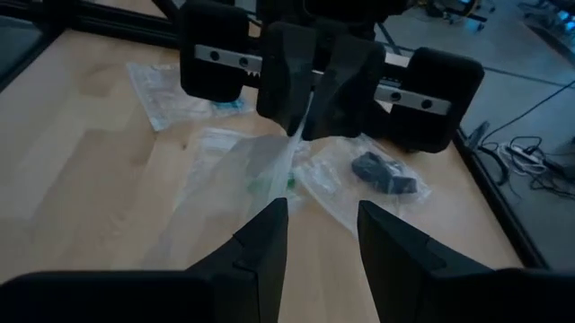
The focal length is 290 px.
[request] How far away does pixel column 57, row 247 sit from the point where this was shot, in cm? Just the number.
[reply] 27.5
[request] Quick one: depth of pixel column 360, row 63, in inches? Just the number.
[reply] 6.4
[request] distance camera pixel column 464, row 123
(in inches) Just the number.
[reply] 79.4
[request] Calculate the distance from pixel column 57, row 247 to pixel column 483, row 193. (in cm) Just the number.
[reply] 58.0
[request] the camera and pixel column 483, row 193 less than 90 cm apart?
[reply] Yes.
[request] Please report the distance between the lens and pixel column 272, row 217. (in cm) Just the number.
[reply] 8.7
